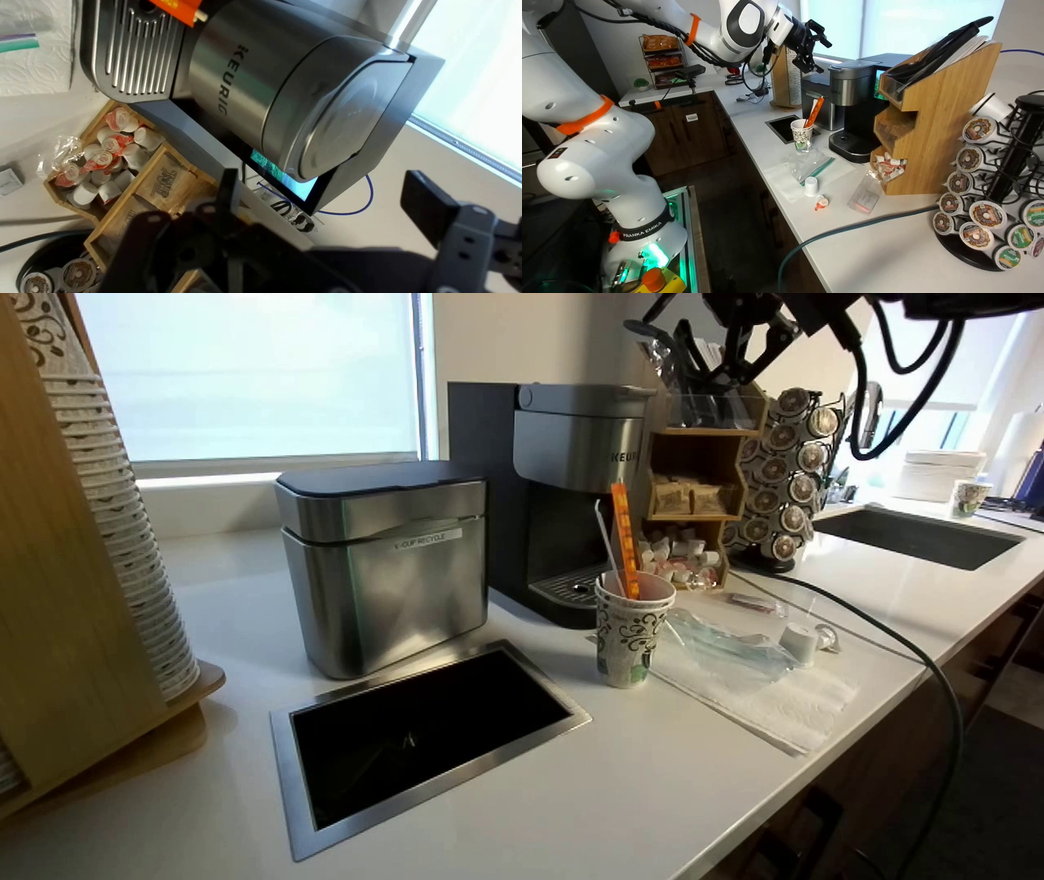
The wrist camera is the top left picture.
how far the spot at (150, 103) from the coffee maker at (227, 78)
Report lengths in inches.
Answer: approximately 12.4 inches
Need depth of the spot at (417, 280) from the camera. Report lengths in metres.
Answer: approximately 0.082 metres
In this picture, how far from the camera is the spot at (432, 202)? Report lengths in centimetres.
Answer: approximately 13.2 centimetres
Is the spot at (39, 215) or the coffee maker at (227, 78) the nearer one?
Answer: the coffee maker at (227, 78)
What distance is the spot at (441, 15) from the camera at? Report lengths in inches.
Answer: approximately 31.6 inches
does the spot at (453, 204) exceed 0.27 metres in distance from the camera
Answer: no
